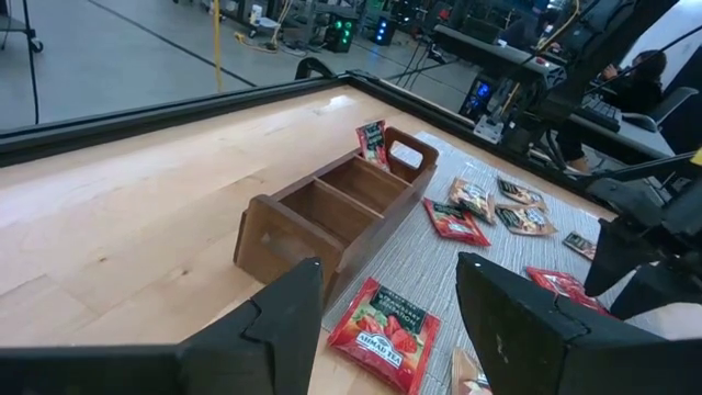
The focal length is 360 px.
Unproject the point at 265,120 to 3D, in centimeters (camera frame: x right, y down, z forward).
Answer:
(-12.0, -11.0, 48.2)

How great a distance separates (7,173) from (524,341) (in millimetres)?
351

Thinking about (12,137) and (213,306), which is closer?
(213,306)

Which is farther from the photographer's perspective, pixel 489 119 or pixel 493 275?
pixel 489 119

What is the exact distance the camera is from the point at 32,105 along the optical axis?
5.661 feet

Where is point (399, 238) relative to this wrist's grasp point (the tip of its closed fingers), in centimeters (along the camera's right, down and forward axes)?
(3.5, 1.8, 24.4)

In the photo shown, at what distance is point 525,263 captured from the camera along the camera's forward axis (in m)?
0.39

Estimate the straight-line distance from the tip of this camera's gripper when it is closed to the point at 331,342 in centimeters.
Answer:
14.0

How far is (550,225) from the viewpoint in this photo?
492 mm

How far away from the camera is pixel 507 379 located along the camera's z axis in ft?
0.25

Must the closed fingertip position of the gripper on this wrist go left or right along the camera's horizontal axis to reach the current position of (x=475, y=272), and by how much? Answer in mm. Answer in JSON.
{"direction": "right", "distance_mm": 21}

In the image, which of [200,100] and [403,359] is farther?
[200,100]

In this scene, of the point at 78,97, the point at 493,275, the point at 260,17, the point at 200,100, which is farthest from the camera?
the point at 260,17

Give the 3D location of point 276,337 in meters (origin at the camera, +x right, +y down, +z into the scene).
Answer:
(-0.014, 0.024, 0.063)

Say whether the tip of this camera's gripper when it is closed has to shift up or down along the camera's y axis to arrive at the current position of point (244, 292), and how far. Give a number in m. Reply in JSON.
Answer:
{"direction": "down", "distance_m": 0.044}

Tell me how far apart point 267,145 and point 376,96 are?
392mm

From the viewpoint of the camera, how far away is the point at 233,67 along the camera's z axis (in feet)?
10.03

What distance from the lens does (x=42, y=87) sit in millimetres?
1878

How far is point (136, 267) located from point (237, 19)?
14.919ft

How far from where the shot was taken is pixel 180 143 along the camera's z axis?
368 mm

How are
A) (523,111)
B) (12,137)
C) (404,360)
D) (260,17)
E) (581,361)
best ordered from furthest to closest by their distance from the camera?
(260,17) > (523,111) > (12,137) > (404,360) > (581,361)

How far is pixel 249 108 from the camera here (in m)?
0.50

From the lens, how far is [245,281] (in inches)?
9.95

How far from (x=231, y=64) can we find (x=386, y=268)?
3285 mm

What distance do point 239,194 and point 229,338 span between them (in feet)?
0.94

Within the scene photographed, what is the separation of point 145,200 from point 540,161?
668 mm

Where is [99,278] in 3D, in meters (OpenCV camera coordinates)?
(-0.158, 0.048, 0.218)
